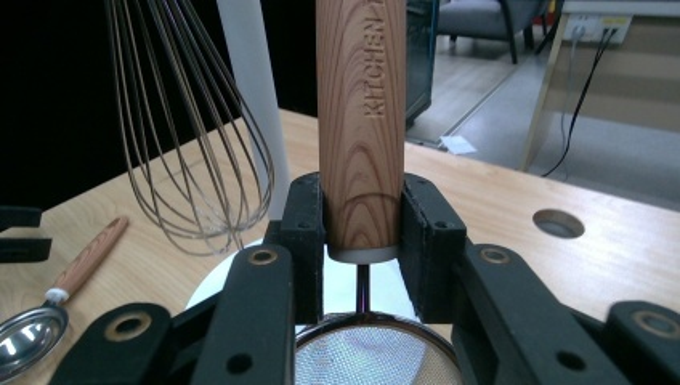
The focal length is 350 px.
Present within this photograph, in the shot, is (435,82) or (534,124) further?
(435,82)

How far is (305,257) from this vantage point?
0.078 meters

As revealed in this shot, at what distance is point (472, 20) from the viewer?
8.652 ft

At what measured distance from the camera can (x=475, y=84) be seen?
8.121 feet

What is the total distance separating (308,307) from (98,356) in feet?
0.138

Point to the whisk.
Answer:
(188,121)

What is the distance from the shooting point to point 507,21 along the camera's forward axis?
2566 mm

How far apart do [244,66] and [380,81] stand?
0.102m

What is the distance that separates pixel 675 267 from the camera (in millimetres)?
321

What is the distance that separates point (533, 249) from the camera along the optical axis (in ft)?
1.146

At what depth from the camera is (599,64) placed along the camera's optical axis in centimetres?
117.6

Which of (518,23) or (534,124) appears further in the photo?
(518,23)

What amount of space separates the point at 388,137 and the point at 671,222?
44.1cm

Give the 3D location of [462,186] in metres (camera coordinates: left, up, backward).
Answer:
(-0.157, 0.007, -0.443)

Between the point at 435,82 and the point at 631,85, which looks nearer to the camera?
the point at 631,85

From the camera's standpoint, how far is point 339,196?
0.307ft

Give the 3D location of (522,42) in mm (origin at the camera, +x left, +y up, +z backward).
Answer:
(-1612, 1320, -3048)

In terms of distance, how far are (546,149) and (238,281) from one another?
1.959 meters
